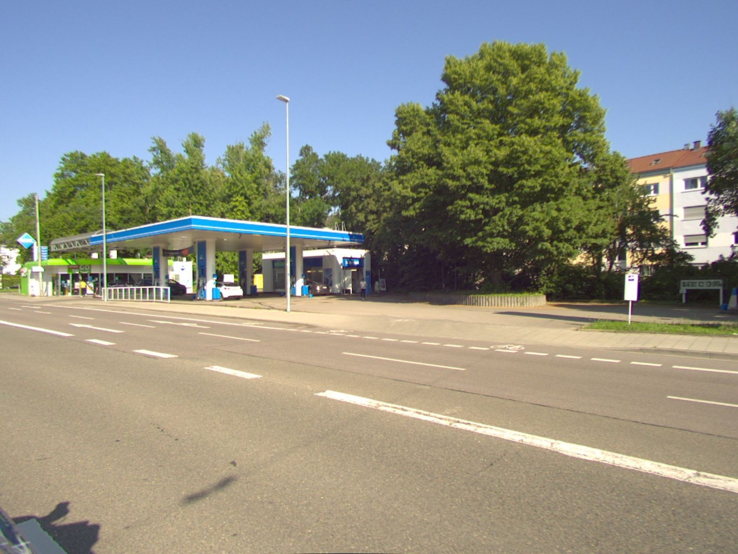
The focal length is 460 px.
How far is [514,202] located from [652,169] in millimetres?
32904

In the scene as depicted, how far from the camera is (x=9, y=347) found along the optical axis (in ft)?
34.8

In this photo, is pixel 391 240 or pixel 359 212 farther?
pixel 359 212

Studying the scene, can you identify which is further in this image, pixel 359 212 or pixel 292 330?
pixel 359 212

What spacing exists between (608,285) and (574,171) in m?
12.3

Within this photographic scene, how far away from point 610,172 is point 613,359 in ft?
74.5

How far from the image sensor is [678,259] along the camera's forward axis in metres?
34.9

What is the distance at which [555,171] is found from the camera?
78.7 feet

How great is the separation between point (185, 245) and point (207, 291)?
7349mm

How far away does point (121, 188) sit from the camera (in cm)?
7743

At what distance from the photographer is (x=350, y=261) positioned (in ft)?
156

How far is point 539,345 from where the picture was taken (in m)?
12.2

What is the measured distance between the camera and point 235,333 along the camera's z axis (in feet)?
48.2

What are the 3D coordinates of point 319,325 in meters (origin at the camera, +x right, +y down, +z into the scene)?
(-1.92, 1.82, 17.86)

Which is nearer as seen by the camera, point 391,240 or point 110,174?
point 391,240

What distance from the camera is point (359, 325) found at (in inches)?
691

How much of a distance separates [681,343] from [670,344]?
0.74ft

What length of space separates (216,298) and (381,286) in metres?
19.1

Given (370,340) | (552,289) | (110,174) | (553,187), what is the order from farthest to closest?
(110,174)
(552,289)
(553,187)
(370,340)

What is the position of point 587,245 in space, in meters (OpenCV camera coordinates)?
(13.21, -1.85, 28.51)

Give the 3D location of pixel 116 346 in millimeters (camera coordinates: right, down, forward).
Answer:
(-5991, 1605, 10669)

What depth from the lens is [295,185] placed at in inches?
2422

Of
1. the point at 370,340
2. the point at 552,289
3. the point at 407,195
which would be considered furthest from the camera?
the point at 552,289
